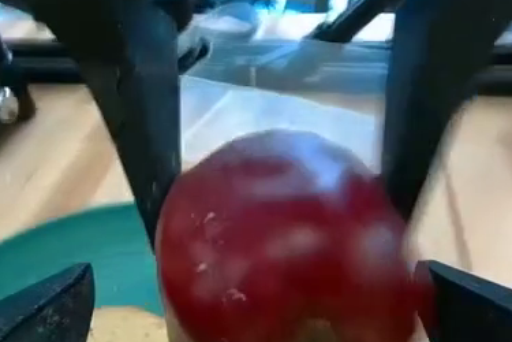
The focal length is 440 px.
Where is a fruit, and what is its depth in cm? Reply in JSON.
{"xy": [296, 296], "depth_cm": 8.4}
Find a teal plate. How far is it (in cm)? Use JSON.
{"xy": [96, 237], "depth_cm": 26.9}
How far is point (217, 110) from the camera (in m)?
0.432
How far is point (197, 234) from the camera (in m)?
0.091
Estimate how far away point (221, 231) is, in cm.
8.9
